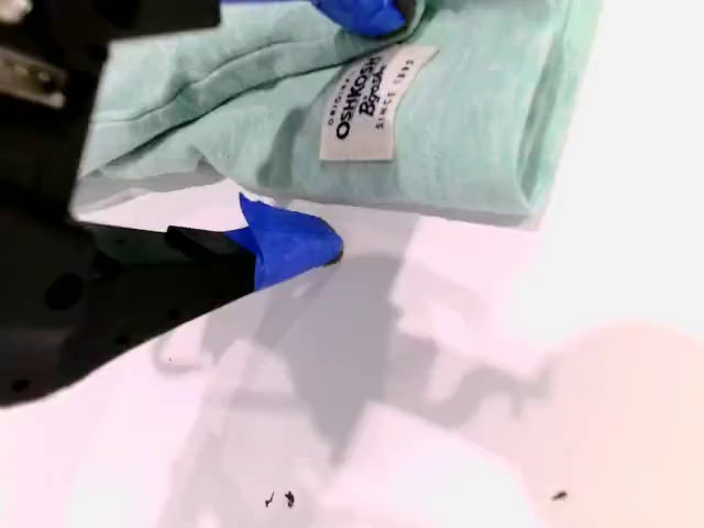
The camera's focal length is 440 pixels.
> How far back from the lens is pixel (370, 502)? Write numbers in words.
nine centimetres
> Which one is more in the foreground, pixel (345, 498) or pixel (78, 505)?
pixel (345, 498)
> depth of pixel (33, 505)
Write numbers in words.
eighteen centimetres
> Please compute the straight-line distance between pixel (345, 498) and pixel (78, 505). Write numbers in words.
thirteen centimetres
